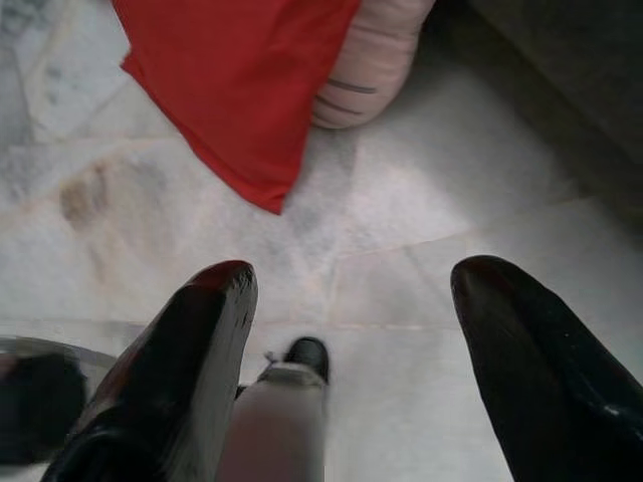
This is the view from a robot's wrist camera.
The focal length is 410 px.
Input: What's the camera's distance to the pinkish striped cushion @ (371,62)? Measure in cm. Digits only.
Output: 47.4
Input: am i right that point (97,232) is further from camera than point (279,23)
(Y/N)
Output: Y.
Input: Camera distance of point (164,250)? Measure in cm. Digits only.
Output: 67.4
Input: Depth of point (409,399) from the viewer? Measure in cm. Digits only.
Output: 58.6
